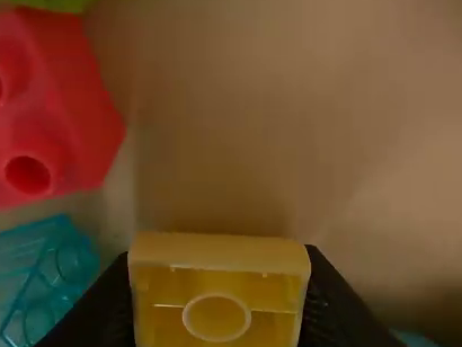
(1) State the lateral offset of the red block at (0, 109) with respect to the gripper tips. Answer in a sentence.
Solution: The left-right offset of the red block at (0, 109) with respect to the end effector is 35 millimeters left.
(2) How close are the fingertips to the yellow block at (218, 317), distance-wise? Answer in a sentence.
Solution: The gap between the jaw tips and the yellow block at (218, 317) is about 11 millimeters.
